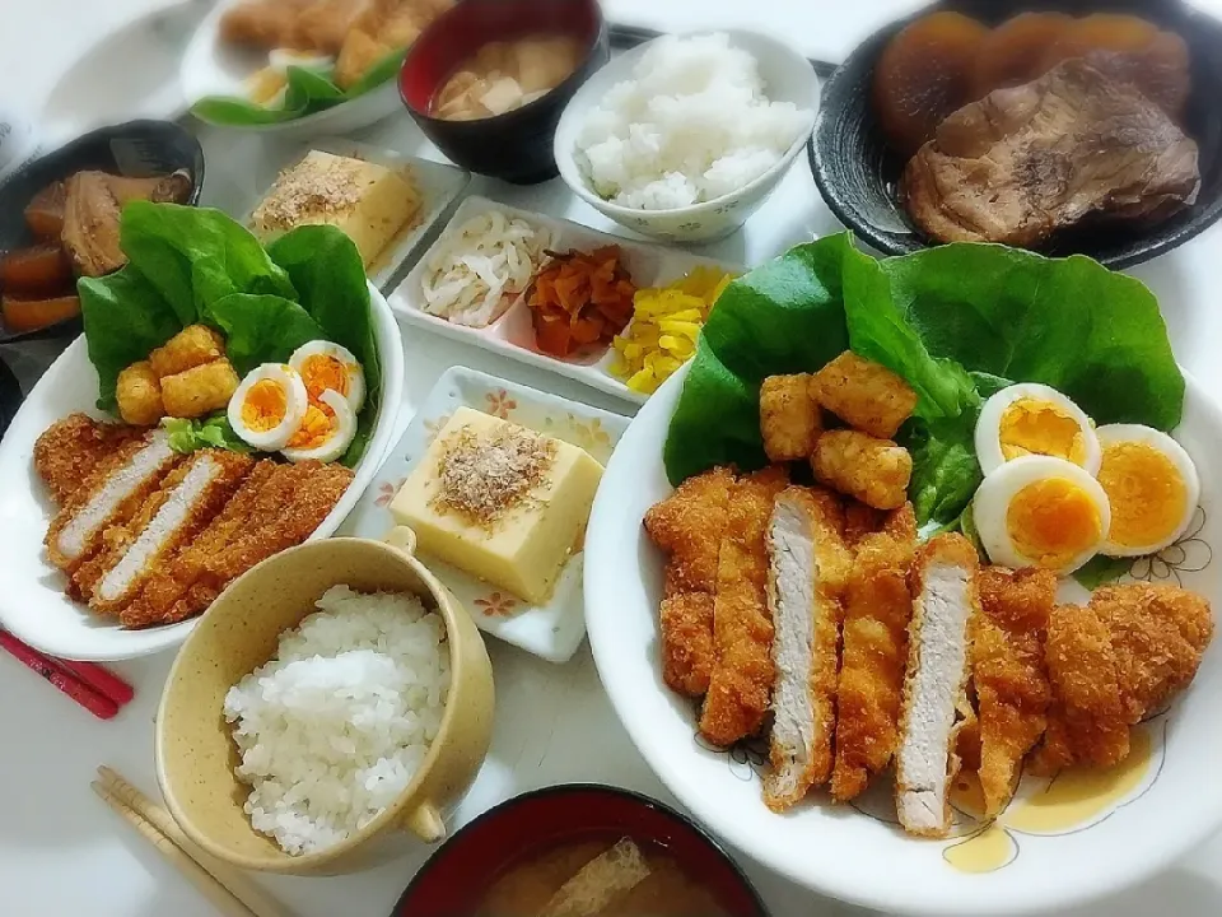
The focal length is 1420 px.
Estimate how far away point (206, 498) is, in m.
0.56
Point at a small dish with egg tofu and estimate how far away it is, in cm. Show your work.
Pixel: (514, 533)
Edges: (456, 367), (547, 660)
Size in the image = √((547 - 456)² + (660 - 367)²) = 307 px
Actual size ≈ 11.3 cm
Depth = focal length · actual size / size in the image = 1420 · 11.3 / 307 = 52.3 cm
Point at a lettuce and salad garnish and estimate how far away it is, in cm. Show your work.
Pixel: (928, 348)
Edges: (691, 367), (1165, 336)
Size in the image = √((1165 - 691)² + (367 - 336)²) = 475 px
Actual size ≈ 16.4 cm
Depth = focal length · actual size / size in the image = 1420 · 16.4 / 475 = 49.0 cm
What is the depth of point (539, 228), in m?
0.62
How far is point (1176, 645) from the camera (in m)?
0.42
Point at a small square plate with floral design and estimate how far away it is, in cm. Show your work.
Pixel: (472, 591)
Edges: (467, 369), (536, 655)
Size in the image = √((536 - 467)² + (655 - 369)²) = 294 px
Actual size ≈ 11.4 cm
Depth = focal length · actual size / size in the image = 1420 · 11.4 / 294 = 55.1 cm
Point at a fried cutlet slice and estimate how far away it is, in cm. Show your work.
Pixel: (805, 639)
Edges: (794, 803), (810, 489)
Size in the image = √((810 - 794)² + (803 - 489)²) = 314 px
Actual size ≈ 10.0 cm
Depth = focal length · actual size / size in the image = 1420 · 10.0 / 314 = 45.2 cm
